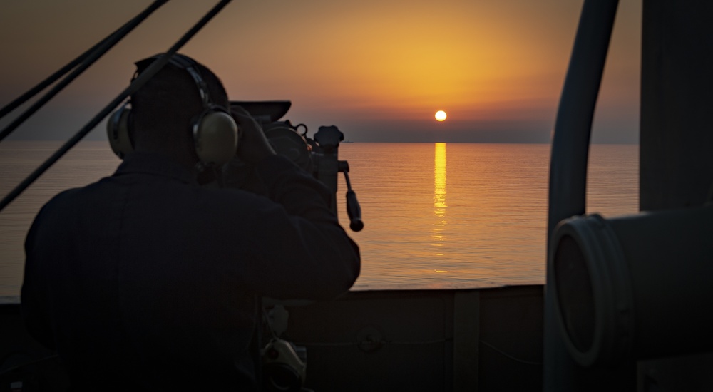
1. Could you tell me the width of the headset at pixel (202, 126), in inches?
Around 8.4in, I'd say.
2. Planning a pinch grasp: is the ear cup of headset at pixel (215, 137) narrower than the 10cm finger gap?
Yes.
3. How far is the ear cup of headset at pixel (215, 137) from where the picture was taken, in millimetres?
1700mm from the camera.
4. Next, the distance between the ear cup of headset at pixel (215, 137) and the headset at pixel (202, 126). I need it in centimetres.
It comes to 2.8cm.
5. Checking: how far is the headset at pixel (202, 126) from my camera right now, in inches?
About 66.8in.
